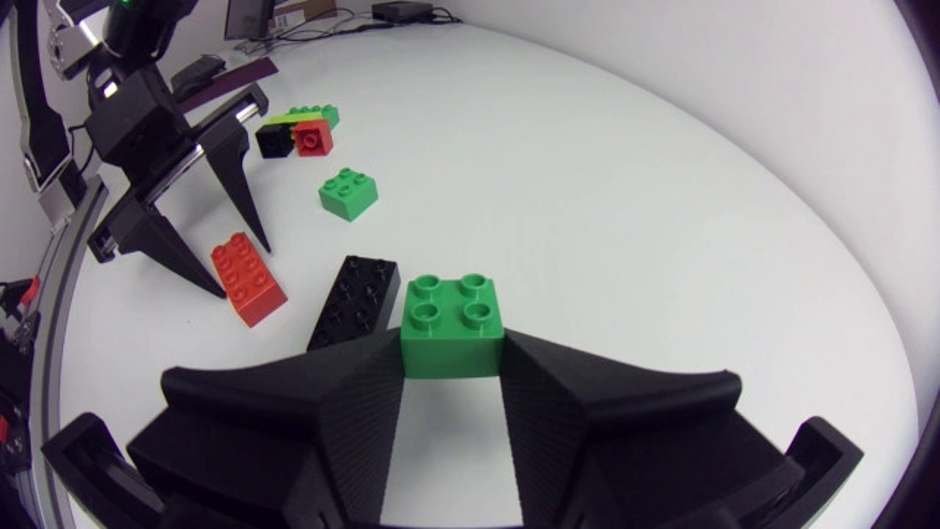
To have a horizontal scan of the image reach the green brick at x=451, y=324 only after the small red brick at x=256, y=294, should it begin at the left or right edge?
Left

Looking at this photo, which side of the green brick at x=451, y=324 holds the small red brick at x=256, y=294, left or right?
Left

